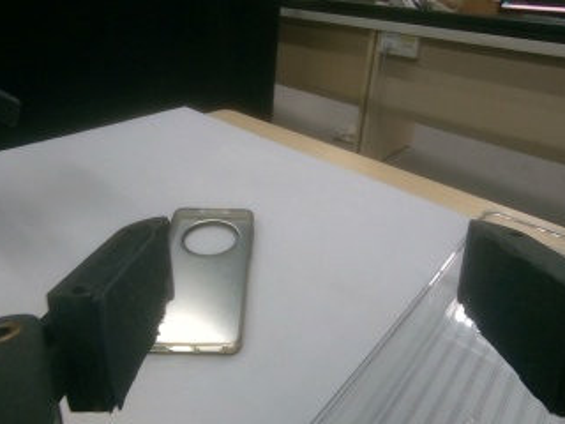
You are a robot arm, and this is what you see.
The depth of the case at pixel (203,274) is 13 inches.
The depth of the spot at (463,128) is 63 inches.
The depth of the tray at pixel (452,352) is 10 inches.
The depth of the spot at (76,159) is 20 inches.
The depth of the spot at (129,315) is 3 inches.
The depth of the spot at (27,22) is 37 inches.
